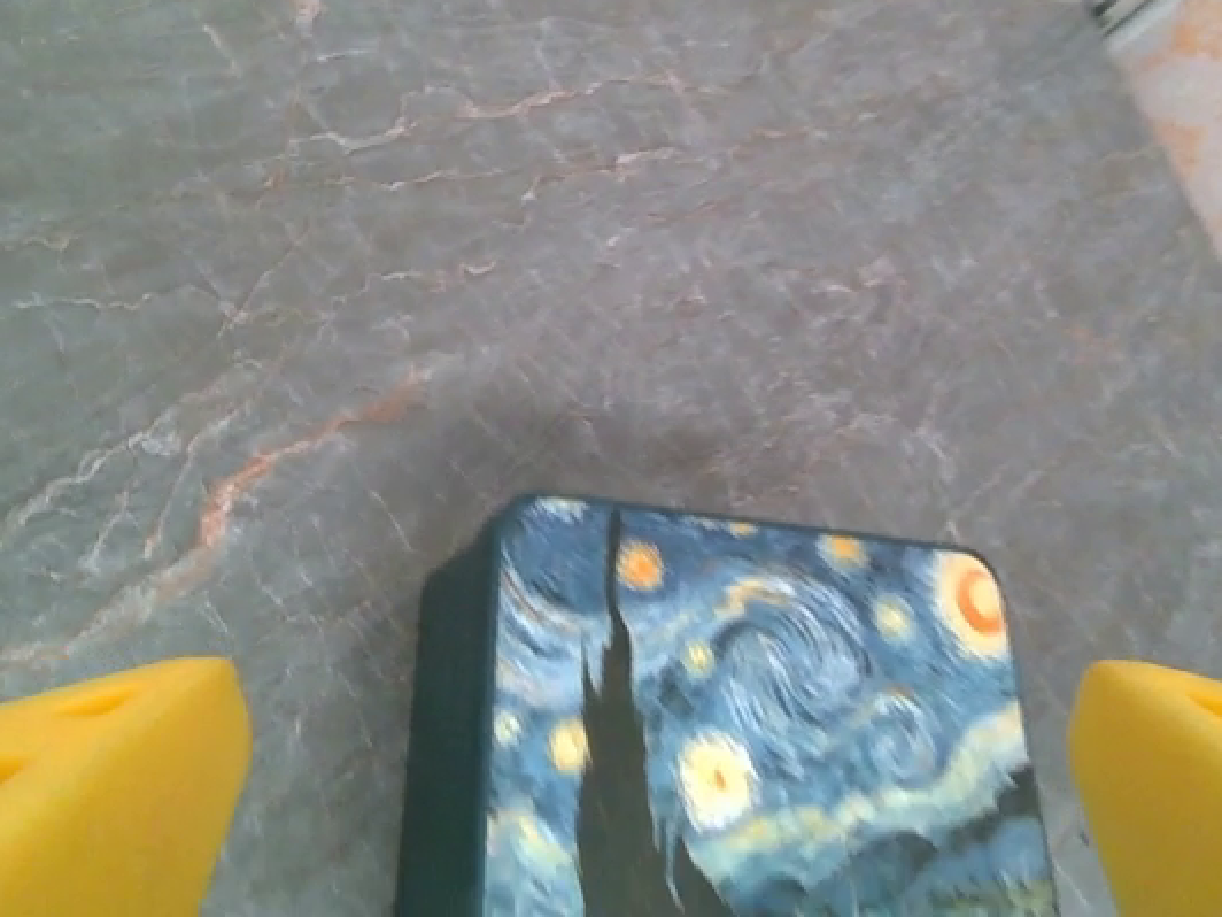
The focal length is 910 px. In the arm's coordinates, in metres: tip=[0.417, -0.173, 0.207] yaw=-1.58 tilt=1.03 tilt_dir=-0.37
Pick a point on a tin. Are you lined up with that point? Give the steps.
Tin: at (844, 651)
Spot straight below the gripper: (305, 787)
Gap right in the picture ≈ 0.127 m
Gap up in the picture ≈ 0.035 m
Picture right, in the arm's axes = (cos(yaw), sin(yaw)) = (cos(-1.58), sin(-1.58)) = (-0.009, -1.000)
Picture up, in the arm's axes = (-sin(yaw), cos(yaw)) = (1.000, -0.009)
Move = gap right * picture right + gap up * picture up = 0.127 * (-0.009, -1.000) + 0.035 * (1.000, -0.009) = (0.034, -0.127) m
Target = tip + move = (0.417, -0.173) + (0.034, -0.127) = (0.451, -0.300) m
Distance to move = sqrt(0.034^2 + (-0.127)^2) = 0.131 m
Lined up (within 0.02 m)? 0.131 >= 0.02, so no
